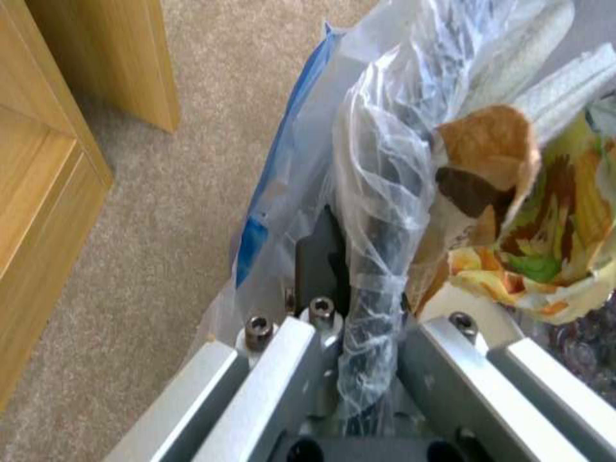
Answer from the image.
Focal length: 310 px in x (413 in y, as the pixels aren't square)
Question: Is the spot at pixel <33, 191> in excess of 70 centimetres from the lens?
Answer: No.

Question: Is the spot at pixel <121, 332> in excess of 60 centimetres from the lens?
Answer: No.

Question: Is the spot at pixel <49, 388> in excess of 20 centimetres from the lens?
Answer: Yes.

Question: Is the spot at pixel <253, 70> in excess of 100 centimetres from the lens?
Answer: No.

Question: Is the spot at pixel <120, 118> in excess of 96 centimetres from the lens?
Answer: No.

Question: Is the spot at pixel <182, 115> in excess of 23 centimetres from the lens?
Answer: Yes.

